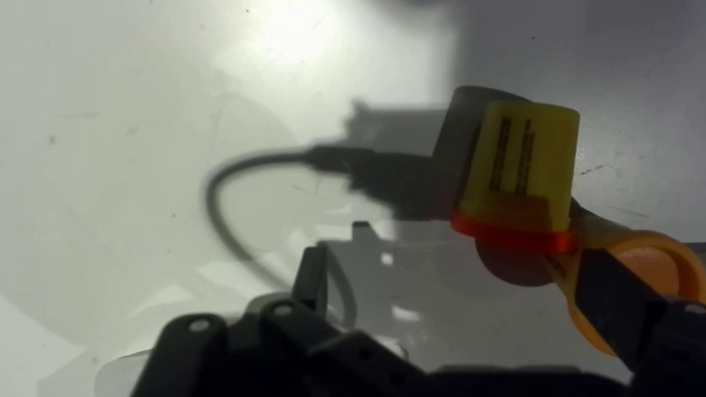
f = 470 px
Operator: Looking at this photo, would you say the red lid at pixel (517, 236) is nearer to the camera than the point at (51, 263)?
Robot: yes
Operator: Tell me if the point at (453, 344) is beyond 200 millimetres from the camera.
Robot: yes
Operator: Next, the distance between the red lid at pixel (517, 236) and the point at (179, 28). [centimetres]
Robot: 17.4
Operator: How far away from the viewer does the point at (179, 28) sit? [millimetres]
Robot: 216
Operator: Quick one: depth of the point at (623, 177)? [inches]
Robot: 8.7
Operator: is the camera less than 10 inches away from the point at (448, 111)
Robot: yes
